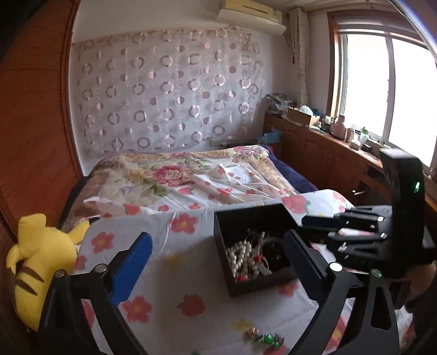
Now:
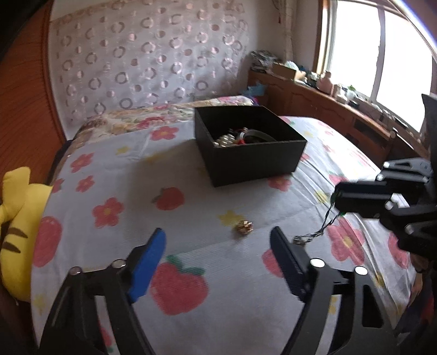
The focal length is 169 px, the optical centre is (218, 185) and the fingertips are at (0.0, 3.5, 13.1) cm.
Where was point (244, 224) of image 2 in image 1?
[252, 331]
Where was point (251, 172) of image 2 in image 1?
[263, 285]
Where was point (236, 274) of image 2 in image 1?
out of view
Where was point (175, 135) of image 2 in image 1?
[195, 229]
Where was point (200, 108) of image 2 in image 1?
[220, 212]
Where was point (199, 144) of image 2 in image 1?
[218, 246]
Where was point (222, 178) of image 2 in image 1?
[238, 292]
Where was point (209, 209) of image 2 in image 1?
[225, 318]
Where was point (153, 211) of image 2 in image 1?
[178, 316]
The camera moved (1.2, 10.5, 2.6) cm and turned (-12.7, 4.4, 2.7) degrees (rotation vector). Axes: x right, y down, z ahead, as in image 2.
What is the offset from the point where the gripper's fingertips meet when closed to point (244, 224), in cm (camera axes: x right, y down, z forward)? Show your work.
Match in image 1: (252, 331)
Lens distortion: too large to triangulate
Estimated depth ≈ 16.1 cm
Right of the camera = (x − centre x) × depth / focal length = (244 − 218) × 16.1 / 169 = 2.5 cm
Down from the camera = (y − centre y) × depth / focal length = (224 − 185) × 16.1 / 169 = 3.7 cm
From the fingertips = (right, down, depth) − fingertips = (2.5, 3.7, 16.1) − (0.0, 3.5, 13.1) = (2.5, 0.2, 3.0) cm
Between the fingers? no
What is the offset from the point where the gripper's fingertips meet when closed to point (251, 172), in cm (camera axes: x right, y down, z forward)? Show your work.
Match in image 1: (263, 285)
Lens distortion: too large to triangulate
Estimated depth ≈ 19.9 cm
Right of the camera = (x − centre x) × depth / focal length = (251 − 218) × 19.9 / 169 = 3.9 cm
Down from the camera = (y − centre y) × depth / focal length = (172 − 185) × 19.9 / 169 = -1.5 cm
From the fingertips = (right, down, depth) − fingertips = (3.9, -1.5, 19.9) − (0.0, 3.5, 13.1) = (3.9, -5.0, 6.8) cm
Between the fingers? no
